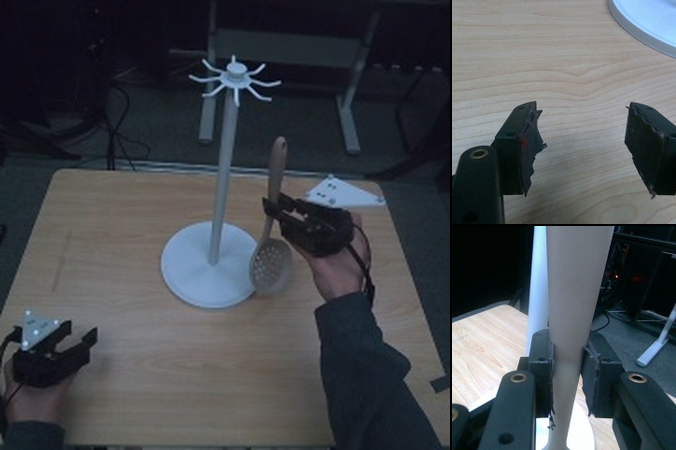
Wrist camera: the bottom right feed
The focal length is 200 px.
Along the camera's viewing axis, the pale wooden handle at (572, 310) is 7.8 cm out.
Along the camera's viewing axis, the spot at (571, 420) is 34.8 cm out.
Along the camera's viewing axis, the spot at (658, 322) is 201.9 cm out.
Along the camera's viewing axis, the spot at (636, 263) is 184.9 cm out.
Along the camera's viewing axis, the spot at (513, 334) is 54.0 cm out.
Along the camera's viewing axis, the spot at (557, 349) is 9.0 cm out.
